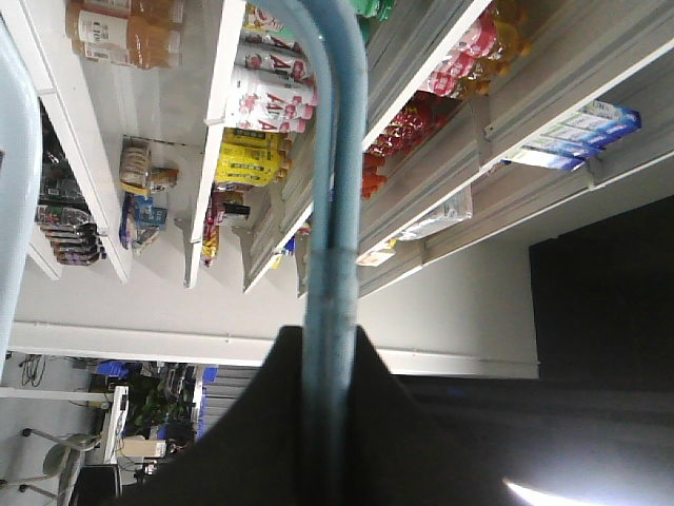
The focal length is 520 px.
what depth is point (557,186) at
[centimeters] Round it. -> 137 cm.
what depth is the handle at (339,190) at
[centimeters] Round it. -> 10 cm.
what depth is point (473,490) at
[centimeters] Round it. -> 6 cm.
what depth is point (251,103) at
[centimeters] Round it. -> 110 cm.
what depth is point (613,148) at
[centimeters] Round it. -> 118 cm.
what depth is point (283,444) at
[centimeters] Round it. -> 7 cm.
